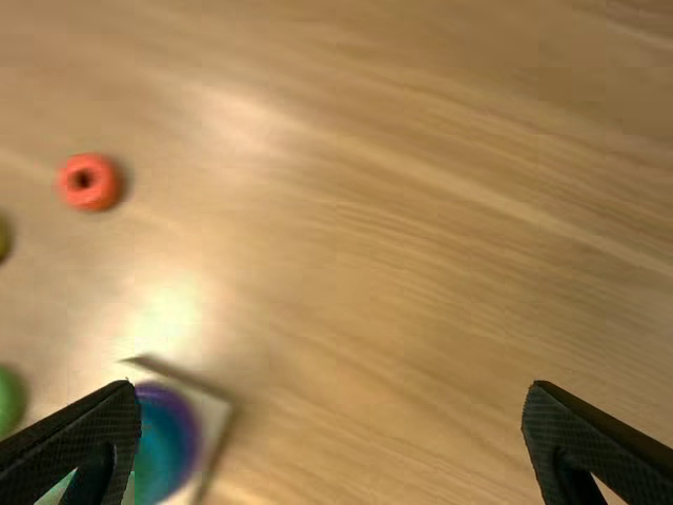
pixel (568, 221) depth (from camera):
0.314 meters.
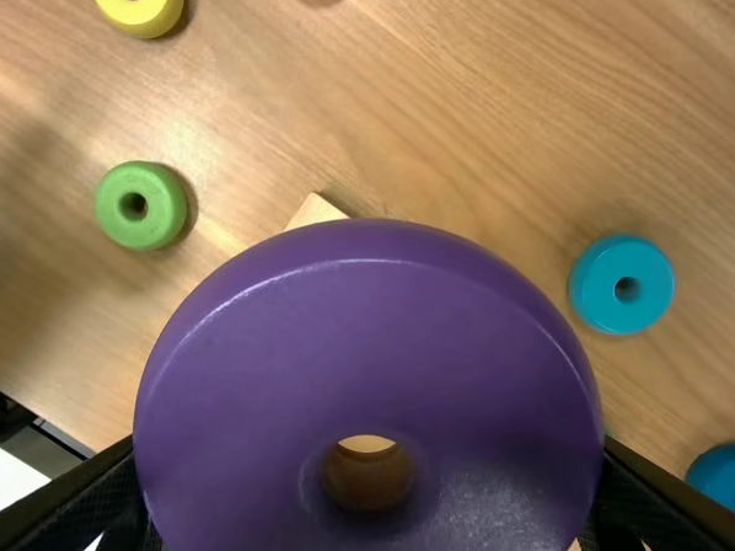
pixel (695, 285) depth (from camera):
0.309 meters.
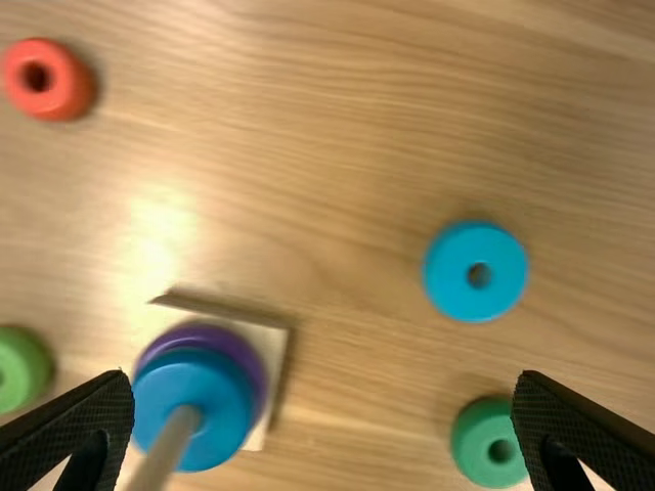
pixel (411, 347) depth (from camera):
0.260 meters.
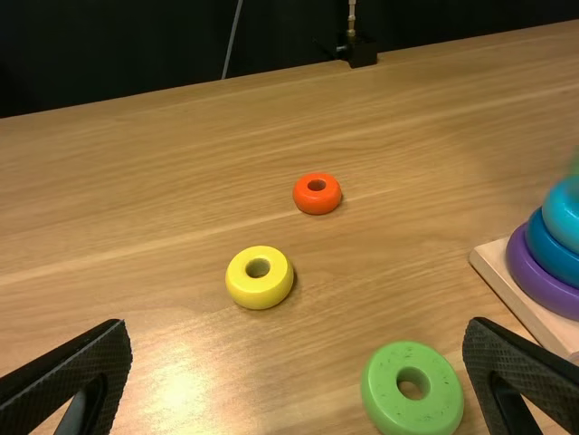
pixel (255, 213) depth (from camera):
0.325 meters.
